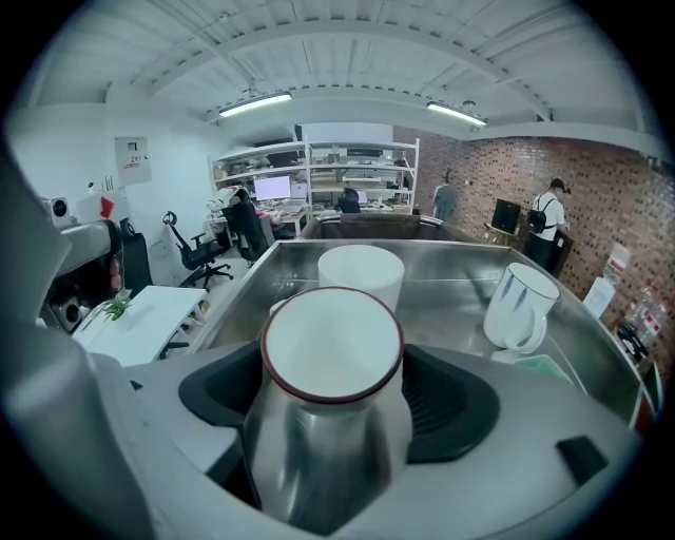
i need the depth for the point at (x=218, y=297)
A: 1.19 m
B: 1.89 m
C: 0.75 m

B

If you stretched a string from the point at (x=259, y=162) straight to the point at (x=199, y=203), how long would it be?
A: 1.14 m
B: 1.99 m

B

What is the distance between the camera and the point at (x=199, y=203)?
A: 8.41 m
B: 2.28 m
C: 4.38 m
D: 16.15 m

B

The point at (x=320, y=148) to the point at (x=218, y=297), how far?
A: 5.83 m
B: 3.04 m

B

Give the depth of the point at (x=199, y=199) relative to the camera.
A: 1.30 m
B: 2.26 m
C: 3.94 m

B

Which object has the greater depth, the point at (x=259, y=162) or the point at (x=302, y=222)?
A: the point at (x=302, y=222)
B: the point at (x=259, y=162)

B

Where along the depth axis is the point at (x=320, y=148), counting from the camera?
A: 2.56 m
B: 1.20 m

A

